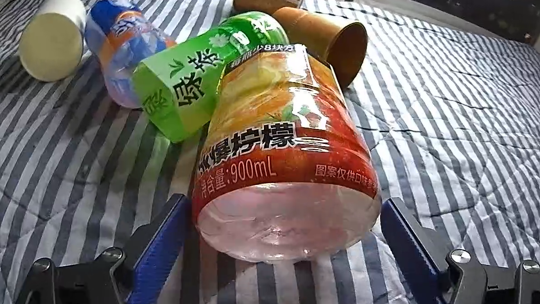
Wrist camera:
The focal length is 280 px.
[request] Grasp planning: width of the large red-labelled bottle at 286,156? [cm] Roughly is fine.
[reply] 7 centimetres
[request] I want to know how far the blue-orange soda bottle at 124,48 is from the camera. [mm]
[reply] 164 millimetres
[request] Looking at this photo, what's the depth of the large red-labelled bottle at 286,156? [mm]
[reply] 91 millimetres
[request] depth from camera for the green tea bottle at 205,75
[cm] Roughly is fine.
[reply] 17 centimetres
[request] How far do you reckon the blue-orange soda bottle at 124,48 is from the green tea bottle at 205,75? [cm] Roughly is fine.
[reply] 7 centimetres
